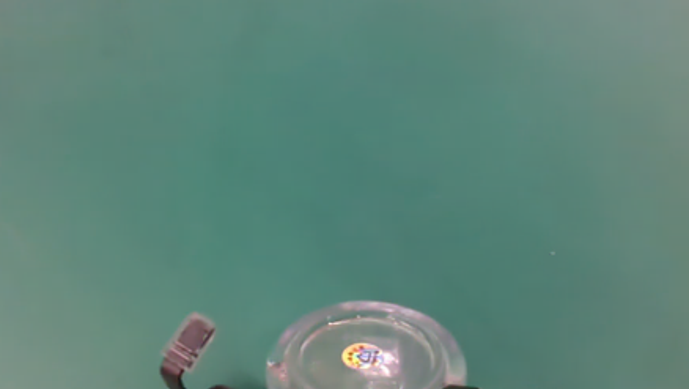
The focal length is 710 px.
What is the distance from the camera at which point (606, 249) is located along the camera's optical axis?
0.415 meters

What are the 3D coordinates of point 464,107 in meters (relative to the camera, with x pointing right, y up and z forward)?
(0.078, 0.056, 0.458)

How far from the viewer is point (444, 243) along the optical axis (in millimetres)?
424

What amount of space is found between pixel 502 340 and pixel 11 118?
1.126ft

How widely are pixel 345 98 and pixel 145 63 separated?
13.7 centimetres

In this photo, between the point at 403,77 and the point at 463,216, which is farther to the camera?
the point at 403,77

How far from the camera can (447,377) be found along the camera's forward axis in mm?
247

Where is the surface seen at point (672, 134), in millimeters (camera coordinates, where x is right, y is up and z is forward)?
(205, 37, 439)

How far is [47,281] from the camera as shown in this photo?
1.419ft

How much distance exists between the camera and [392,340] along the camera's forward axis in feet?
0.847

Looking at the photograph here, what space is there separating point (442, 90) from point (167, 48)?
0.618ft

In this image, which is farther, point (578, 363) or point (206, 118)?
point (206, 118)

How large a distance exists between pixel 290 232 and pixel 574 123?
19.2cm

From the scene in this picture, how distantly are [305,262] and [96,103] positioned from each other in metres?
0.179

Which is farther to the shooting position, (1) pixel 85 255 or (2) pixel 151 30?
(2) pixel 151 30

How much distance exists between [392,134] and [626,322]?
0.180m

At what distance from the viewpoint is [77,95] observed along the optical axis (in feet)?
1.577

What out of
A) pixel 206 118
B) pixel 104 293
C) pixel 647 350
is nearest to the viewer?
pixel 647 350

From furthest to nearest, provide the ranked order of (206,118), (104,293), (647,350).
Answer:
(206,118)
(104,293)
(647,350)

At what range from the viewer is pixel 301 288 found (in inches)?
16.52

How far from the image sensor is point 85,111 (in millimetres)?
475

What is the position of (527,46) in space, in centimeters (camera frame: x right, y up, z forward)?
(12.2, 9.8, 47.2)

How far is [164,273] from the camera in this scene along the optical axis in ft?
1.409
